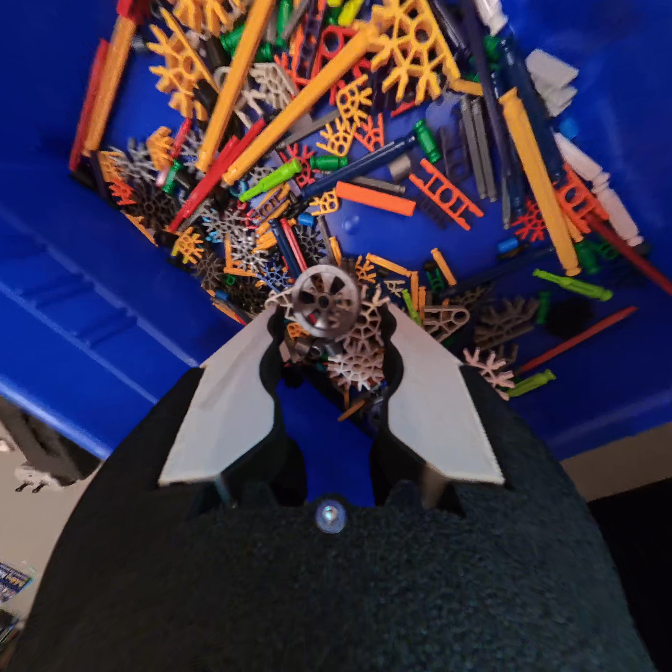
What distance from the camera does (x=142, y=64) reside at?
131 mm

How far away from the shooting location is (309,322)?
0.137m

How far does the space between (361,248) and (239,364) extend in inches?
3.67

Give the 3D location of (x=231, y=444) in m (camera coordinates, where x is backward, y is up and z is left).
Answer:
(-0.068, -0.026, 0.025)

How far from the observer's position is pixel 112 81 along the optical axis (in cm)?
13.0

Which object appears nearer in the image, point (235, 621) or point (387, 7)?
point (235, 621)

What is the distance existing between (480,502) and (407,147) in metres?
0.134

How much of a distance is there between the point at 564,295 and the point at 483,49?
0.373ft

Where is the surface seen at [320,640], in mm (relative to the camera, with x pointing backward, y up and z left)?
(-38, -41, 2)

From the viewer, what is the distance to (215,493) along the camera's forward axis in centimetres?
6.1

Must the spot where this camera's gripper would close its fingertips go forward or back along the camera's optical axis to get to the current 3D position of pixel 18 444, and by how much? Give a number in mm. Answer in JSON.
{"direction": "forward", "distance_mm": 113}

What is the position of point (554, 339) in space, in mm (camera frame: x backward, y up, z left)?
(-156, -2, -122)

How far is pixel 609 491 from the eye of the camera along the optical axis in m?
0.204

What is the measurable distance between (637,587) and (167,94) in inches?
16.29

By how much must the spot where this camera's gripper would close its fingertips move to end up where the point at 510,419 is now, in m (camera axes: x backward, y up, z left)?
(0.077, -0.038, -0.046)

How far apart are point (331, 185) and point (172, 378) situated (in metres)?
0.118

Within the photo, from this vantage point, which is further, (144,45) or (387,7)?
(144,45)

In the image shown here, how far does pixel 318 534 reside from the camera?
0.049m

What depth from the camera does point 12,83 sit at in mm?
113

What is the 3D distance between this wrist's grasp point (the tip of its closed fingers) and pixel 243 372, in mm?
74

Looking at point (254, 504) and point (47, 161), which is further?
point (47, 161)

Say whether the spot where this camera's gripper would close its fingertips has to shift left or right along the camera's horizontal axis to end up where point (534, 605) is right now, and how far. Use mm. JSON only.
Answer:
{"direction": "right", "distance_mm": 29}

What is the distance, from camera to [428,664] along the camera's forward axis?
0.120ft

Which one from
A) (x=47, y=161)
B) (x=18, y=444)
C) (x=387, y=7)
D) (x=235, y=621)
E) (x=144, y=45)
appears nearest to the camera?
(x=235, y=621)

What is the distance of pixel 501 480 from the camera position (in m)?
0.061

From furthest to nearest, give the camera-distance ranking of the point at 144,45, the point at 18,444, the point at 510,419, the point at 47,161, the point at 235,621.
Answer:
the point at 18,444 → the point at 47,161 → the point at 144,45 → the point at 510,419 → the point at 235,621

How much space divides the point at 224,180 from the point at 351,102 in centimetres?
7.0
